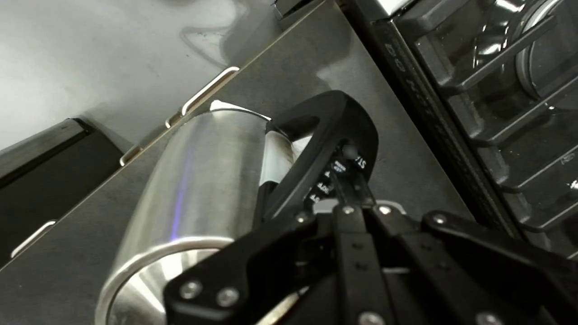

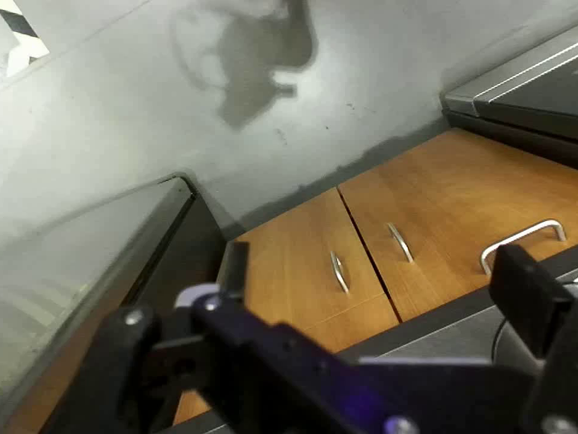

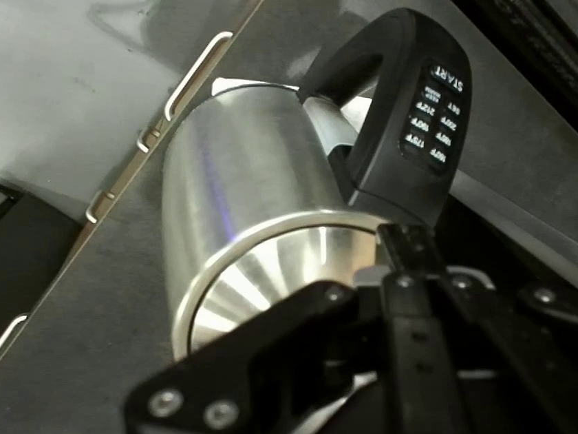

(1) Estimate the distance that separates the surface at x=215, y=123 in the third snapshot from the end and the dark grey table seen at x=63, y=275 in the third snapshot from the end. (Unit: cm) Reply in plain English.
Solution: 29.0 cm
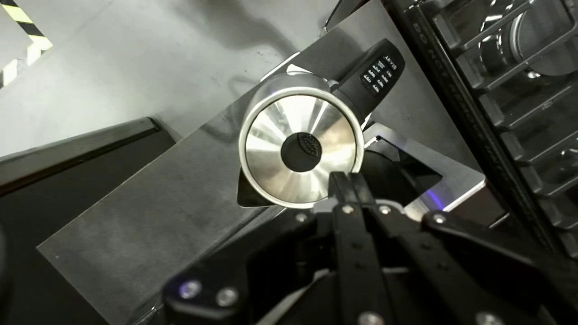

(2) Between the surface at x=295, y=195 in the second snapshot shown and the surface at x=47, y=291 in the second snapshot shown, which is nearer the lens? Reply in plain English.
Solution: Pretty sure it's the surface at x=47, y=291 in the second snapshot shown.
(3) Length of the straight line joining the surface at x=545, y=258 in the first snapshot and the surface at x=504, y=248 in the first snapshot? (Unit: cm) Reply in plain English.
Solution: About 1.1 cm, straight-line.
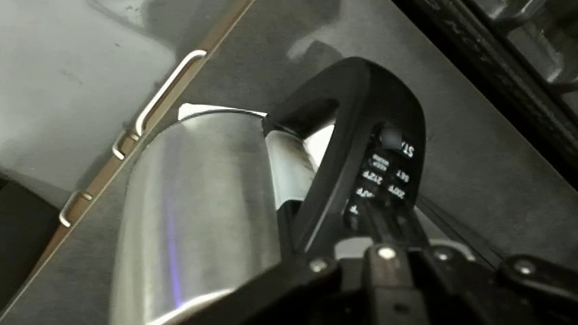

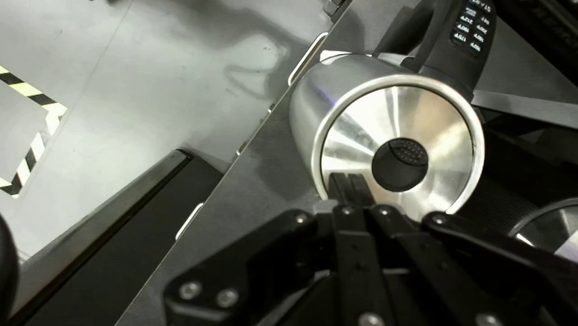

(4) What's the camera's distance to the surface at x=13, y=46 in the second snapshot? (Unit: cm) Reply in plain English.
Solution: 120.4 cm from the camera.
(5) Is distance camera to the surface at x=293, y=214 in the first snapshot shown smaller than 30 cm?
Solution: Yes
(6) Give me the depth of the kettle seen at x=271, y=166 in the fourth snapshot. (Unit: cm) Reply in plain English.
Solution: About 30.9 cm.
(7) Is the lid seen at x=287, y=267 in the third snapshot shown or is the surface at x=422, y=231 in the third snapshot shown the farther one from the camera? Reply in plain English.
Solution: Looks like the lid seen at x=287, y=267 in the third snapshot shown.
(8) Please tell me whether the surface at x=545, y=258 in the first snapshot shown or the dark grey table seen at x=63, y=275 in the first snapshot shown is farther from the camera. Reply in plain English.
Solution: The dark grey table seen at x=63, y=275 in the first snapshot shown, it's more distant.
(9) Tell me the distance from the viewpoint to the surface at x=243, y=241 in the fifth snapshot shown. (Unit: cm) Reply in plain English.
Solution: Approximately 20.3 cm.
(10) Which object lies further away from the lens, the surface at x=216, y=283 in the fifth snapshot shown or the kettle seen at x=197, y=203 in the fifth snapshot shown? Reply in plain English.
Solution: The kettle seen at x=197, y=203 in the fifth snapshot shown, it's more distant.
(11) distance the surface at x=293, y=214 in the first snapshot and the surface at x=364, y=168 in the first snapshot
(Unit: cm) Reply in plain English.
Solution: 8.0 cm or so.
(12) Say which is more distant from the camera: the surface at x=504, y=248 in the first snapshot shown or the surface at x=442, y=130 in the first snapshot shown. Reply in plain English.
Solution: I'd go with the surface at x=442, y=130 in the first snapshot shown.
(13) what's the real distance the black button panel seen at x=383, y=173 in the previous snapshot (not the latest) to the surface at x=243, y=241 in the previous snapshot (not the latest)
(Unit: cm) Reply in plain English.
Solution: Around 6.3 cm, point to point.
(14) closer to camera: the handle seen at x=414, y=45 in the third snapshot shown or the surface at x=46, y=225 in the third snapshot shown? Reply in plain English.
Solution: The handle seen at x=414, y=45 in the third snapshot shown is the nearer one.
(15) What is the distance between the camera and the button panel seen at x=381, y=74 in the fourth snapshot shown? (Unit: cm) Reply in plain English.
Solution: Close to 31.4 cm.
